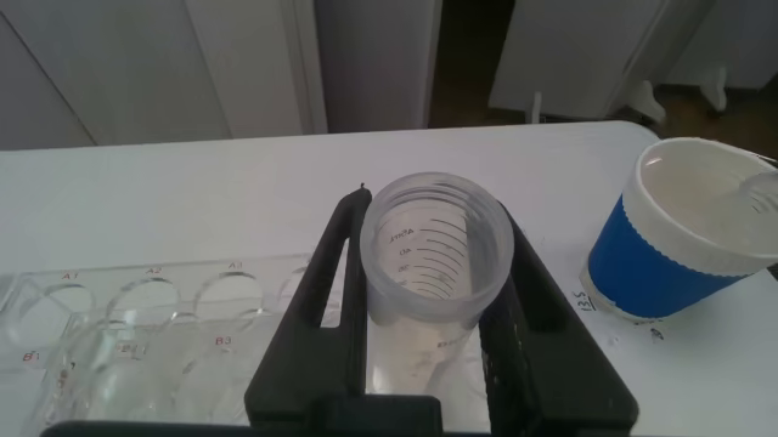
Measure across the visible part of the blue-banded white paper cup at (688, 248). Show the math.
Actual size ≈ 10.1 cm
Opposite edges: (652, 319), (739, 149)
Size in pixels = √((739 - 652)² + (319 - 149)²) = 191 px
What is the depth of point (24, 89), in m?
1.00
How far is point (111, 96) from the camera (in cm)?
106.4
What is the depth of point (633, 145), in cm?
34.1
